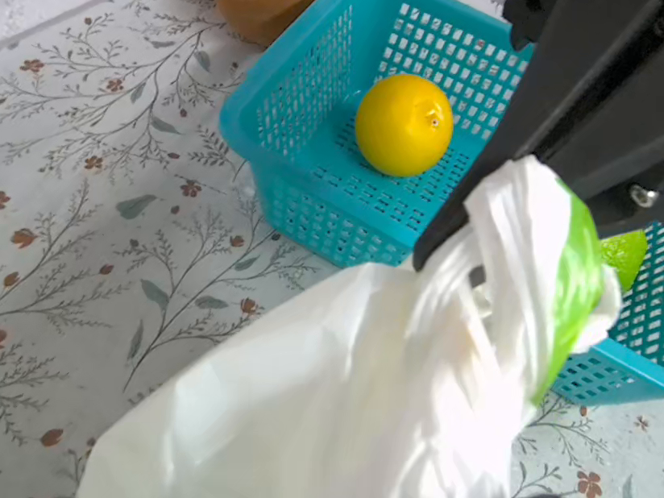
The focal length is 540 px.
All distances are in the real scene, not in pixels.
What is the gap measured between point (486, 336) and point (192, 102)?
1.423 feet

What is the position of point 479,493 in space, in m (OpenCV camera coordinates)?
(0.026, 0.041, 0.102)

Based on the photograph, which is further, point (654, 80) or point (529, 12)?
point (529, 12)

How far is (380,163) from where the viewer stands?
45.9 centimetres

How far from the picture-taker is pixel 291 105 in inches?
16.68

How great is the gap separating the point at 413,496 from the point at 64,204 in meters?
0.382

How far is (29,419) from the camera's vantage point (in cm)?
32.3

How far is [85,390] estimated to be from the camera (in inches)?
13.31

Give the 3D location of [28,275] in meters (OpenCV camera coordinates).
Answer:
(-0.210, 0.016, 0.370)

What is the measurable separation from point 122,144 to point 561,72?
399 millimetres

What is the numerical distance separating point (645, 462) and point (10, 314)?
1.448 feet

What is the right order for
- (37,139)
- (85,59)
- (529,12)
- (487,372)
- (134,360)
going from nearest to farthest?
(487,372)
(529,12)
(134,360)
(37,139)
(85,59)

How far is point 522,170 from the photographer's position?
10.9 centimetres

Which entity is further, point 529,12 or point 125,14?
point 125,14

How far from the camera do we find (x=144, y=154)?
44.5 centimetres

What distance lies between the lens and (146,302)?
37.6 cm

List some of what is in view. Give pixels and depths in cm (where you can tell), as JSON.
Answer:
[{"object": "bag", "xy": [319, 450]}, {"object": "yellow round fruit", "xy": [403, 123], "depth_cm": 43.7}]

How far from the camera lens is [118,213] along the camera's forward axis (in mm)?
409
